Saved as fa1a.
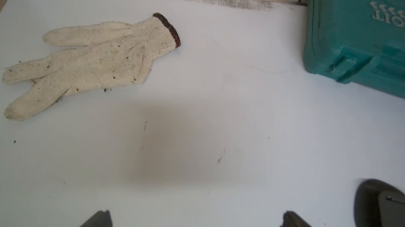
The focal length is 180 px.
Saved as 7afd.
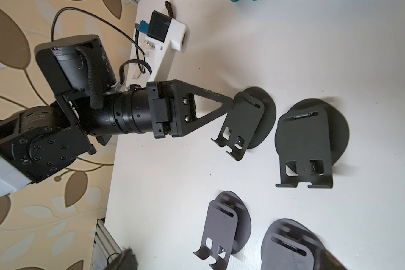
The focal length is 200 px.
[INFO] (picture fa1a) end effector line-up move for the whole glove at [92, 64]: 137 millimeters to the left / 46 millimeters up
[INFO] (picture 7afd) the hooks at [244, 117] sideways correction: 27 millimeters to the right
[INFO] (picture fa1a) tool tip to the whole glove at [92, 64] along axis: 174 millimeters
